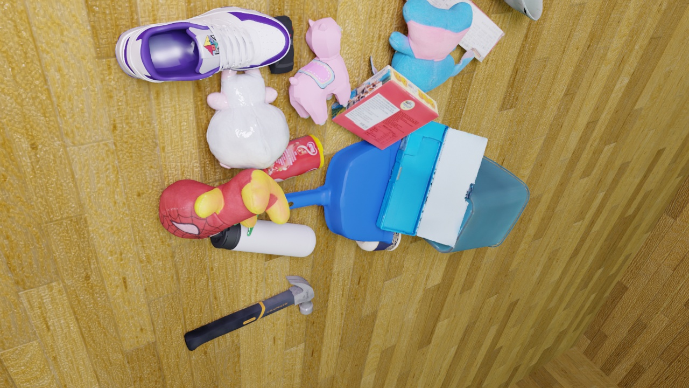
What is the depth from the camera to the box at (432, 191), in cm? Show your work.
Edge pixels: (445, 125), (411, 235)
True size across the view ≈ 24.3 cm
Size in pixels = √((445 - 411)² + (235 - 125)²) = 115 px
Focal length ≈ 490 px
Distance = focal length × true size / size in pixels = 490 × 24.3 / 115 = 103.5 cm
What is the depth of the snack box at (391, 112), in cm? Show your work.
Edge pixels: (358, 86), (415, 130)
True size across the view ≈ 13.4 cm
Size in pixels = √((415 - 358)² + (130 - 86)²) = 72 px
Distance = focal length × true size / size in pixels = 490 × 13.4 / 72 = 91.2 cm
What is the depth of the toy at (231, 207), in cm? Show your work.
Edge pixels: (159, 215), (285, 194)
True size across the view ≈ 21.2 cm
Size in pixels = √((285 - 159)² + (215 - 194)²) = 128 px
Distance = focal length × true size / size in pixels = 490 × 21.2 / 128 = 81.2 cm
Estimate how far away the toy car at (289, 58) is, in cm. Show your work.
Edge pixels: (283, 15), (281, 73)
True size across the view ≈ 9.2 cm
Size in pixels = √((283 - 281)² + (73 - 15)²) = 58 px
Distance = focal length × true size / size in pixels = 490 × 9.2 / 58 = 77.7 cm
